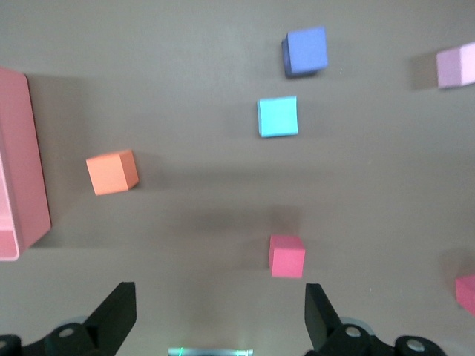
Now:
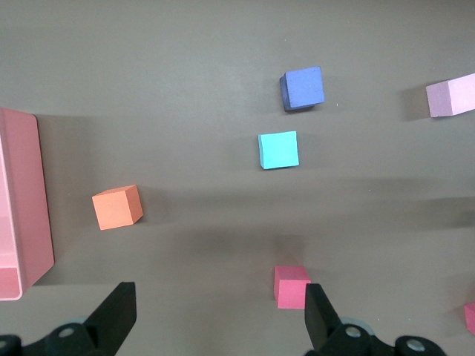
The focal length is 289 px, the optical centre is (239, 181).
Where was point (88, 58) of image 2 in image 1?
[79, 13]
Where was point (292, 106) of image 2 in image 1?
[293, 71]
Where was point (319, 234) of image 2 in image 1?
[316, 205]
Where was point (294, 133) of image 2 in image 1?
[294, 99]
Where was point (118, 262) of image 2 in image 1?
[114, 227]
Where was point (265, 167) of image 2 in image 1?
[263, 134]
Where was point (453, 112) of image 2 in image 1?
[462, 82]
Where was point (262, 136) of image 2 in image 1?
[261, 102]
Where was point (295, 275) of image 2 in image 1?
[289, 245]
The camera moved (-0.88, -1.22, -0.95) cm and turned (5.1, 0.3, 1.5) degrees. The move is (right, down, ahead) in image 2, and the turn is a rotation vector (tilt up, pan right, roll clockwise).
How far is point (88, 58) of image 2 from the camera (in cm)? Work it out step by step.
Same point in image 1: (79, 13)
Lens distortion: small
Corrected for the turn = (79, 13) rotated by (-5.1, -0.3, -1.5) degrees = (80, 49)
Parallax in y = 49 - 58 = -9 px, too small to triangulate
Depth ≈ 52.0 cm
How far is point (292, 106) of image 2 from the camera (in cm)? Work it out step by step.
Same point in image 1: (293, 71)
Lens distortion: small
Corrected for the turn = (293, 71) rotated by (-5.1, -0.3, -1.5) degrees = (287, 98)
Parallax in y = 98 - 106 = -8 px, too small to triangulate
Depth ≈ 48.4 cm
